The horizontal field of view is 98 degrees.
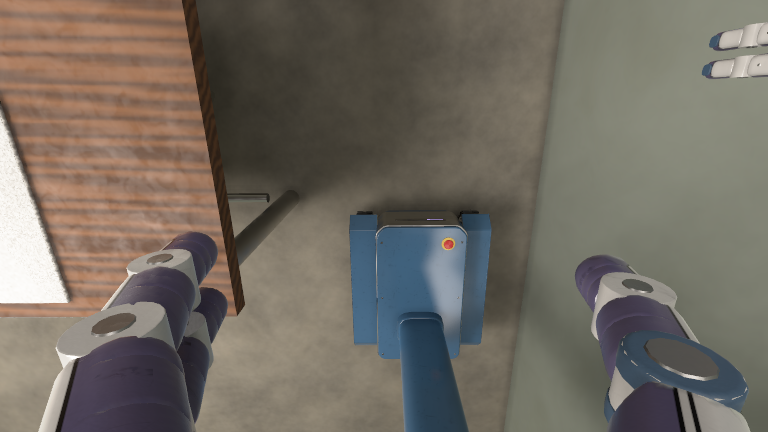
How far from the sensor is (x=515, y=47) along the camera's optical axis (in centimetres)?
120.4

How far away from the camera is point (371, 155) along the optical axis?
133.2 centimetres

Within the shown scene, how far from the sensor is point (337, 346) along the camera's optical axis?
1628 mm

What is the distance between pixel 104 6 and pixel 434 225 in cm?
95.6

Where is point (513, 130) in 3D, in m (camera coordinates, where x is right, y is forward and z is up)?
(0.504, 1.297, 0.333)

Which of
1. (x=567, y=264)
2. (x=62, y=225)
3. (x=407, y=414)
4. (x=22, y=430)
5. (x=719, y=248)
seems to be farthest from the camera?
(x=22, y=430)

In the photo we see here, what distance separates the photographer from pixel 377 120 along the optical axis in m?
1.289

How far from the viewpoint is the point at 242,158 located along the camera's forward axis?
1339mm

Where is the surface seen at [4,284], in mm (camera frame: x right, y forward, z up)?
(-793, 697, -143)

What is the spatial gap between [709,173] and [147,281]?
889mm

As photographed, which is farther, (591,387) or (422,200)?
(422,200)

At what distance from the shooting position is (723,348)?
2.022 ft

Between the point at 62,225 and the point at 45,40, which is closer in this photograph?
the point at 45,40

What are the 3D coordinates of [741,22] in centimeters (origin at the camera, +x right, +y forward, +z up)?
(62.4, 58.2, 33.8)

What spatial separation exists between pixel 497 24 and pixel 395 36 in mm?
363

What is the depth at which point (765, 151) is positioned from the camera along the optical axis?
21.50 inches

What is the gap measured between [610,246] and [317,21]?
119.0cm

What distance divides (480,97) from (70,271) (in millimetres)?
1294

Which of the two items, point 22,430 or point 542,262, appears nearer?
point 542,262

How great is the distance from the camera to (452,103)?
1267 mm

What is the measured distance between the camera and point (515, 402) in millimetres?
1627

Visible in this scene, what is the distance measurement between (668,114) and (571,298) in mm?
637

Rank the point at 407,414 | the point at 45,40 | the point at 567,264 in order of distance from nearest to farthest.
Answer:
the point at 45,40
the point at 407,414
the point at 567,264
